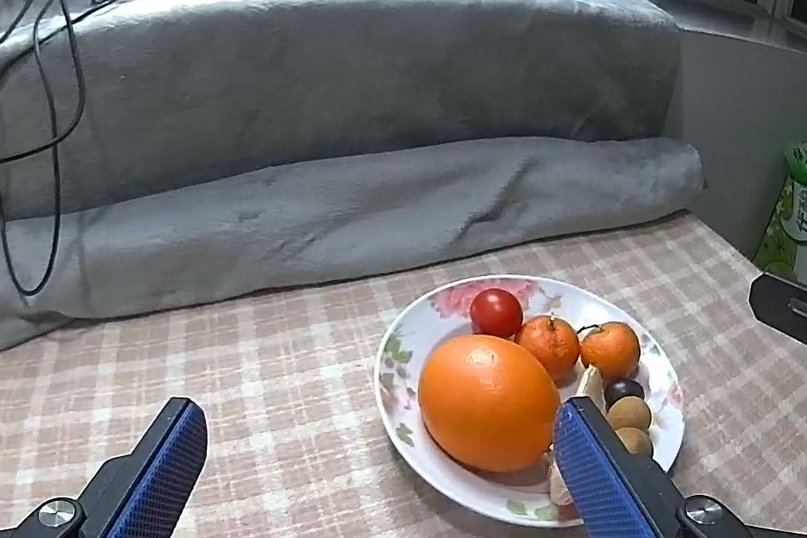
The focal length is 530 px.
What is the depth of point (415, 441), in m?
0.248
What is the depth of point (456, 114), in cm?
41.1
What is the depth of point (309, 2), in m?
0.328
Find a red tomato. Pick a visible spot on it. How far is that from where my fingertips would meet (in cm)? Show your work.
Where the fingertips would meet: at (379, 399), depth ~ 13.1 cm
Red tomato: at (498, 313), depth ~ 30.9 cm
Ahead = object depth - fingertip depth = 30.9 - 13.1 = 17.8 cm
Right of the fingertips ~ 7.0 cm
Down from the fingertips ~ -0.4 cm
Distance = sqrt(ahead**2 + right**2 + down**2) = sqrt(17.8**2 + 7.0**2 + (-0.4)**2) = 19.1 cm
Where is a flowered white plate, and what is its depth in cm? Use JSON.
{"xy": [517, 500], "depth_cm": 22.6}
